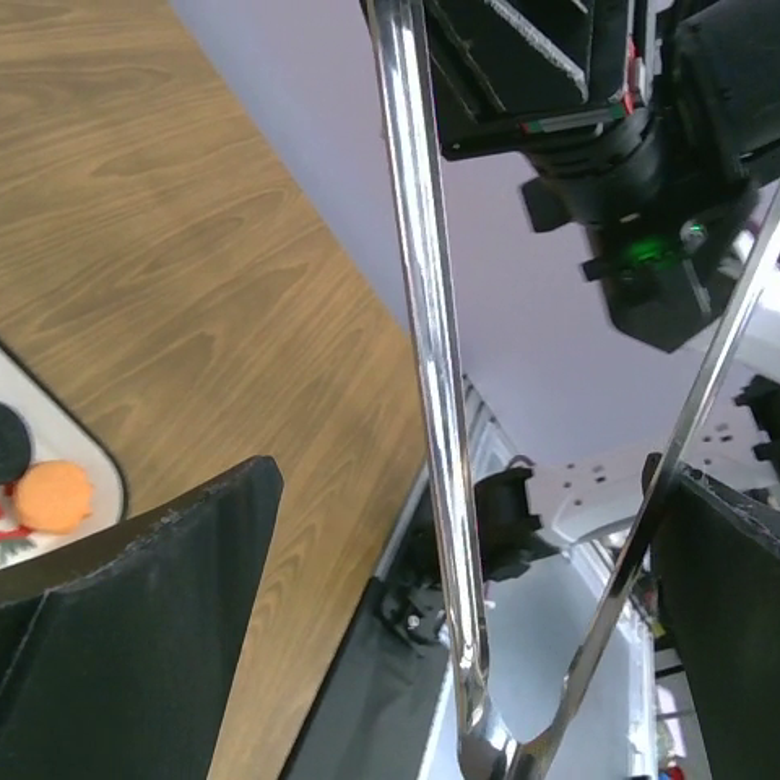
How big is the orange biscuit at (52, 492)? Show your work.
Actual size ≈ 3.9 cm
Edge pixels: (52, 462), (52, 532)
Size in pixels = 532 − 462 = 70 px
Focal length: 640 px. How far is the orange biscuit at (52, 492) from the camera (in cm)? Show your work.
Depth = focal length × actual size / size in pixels = 640 × 3.9 / 70 = 35.7 cm
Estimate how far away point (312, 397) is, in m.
0.606
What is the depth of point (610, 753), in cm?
80.4
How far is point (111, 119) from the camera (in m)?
0.527
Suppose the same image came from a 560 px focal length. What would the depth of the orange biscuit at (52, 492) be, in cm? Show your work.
Depth = focal length × actual size / size in pixels = 560 × 3.9 / 70 = 31.2 cm
